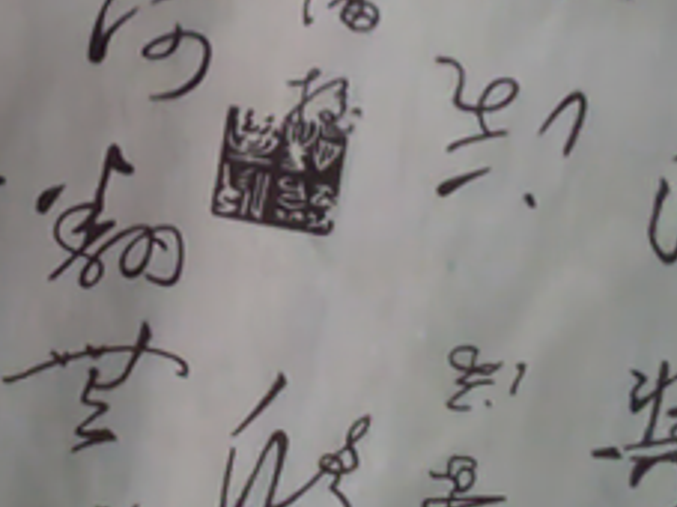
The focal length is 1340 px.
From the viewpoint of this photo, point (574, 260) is 0.358 m away.
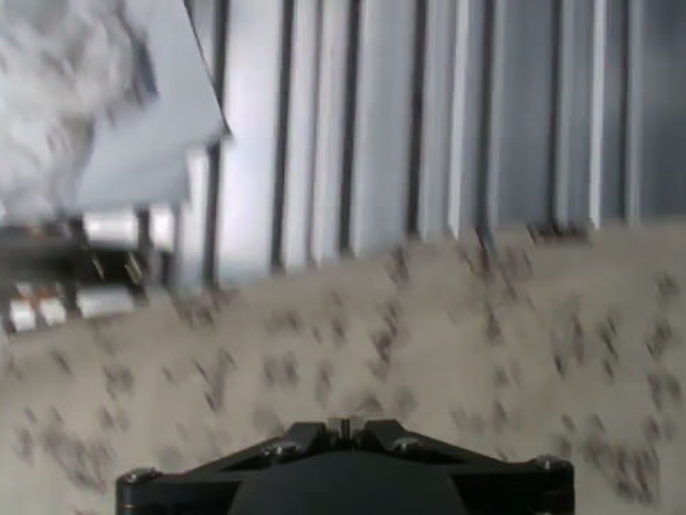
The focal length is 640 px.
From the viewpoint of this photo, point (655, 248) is 0.351 m away.
